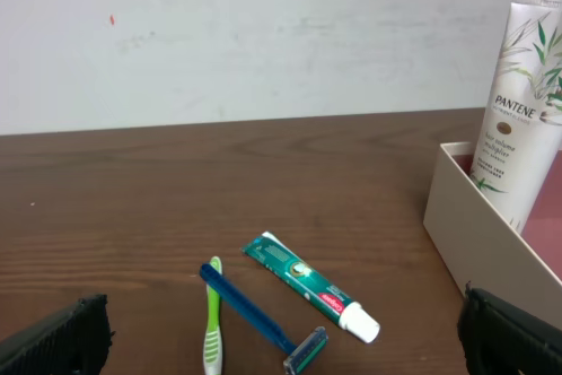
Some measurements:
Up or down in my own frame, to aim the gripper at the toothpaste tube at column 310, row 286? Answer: down
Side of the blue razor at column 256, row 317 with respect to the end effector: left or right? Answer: left
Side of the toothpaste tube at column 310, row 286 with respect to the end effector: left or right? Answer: right
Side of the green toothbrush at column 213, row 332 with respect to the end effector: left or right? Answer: left
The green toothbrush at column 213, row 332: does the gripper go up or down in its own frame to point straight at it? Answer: down
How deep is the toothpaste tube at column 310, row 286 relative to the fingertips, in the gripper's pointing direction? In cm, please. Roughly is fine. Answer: 15 cm
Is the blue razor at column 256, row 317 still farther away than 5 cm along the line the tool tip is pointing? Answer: yes
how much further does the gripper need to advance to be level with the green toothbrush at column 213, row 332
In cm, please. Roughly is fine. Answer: 11 cm
